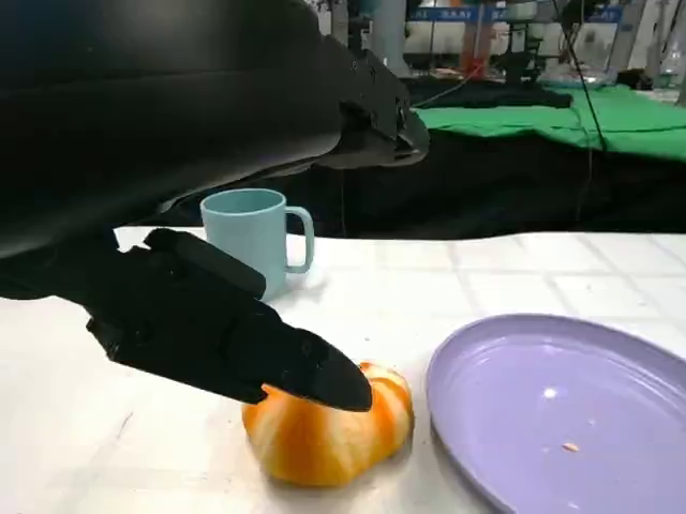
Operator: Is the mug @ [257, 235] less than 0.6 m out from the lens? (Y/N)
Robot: Y
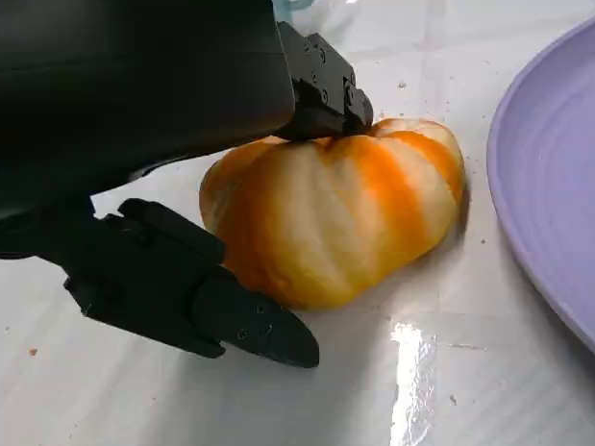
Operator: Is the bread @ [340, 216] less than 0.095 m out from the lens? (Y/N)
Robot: N
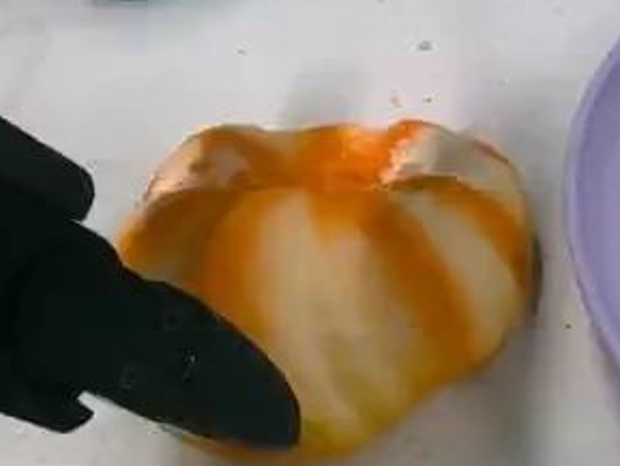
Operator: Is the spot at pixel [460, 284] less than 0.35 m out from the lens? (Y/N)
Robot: Y
